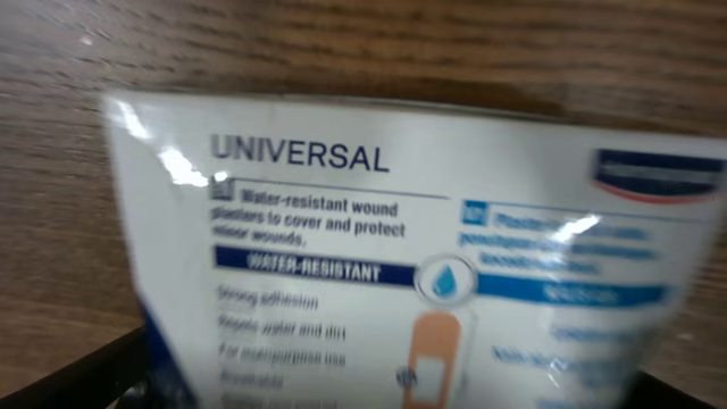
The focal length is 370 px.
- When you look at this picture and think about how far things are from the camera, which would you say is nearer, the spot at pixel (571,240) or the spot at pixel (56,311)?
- the spot at pixel (571,240)
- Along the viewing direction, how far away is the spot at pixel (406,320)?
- 61 mm
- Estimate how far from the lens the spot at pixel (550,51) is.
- 78 mm
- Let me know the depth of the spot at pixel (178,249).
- 63 mm
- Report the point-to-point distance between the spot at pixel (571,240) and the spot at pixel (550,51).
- 44 mm
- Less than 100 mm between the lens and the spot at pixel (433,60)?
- yes
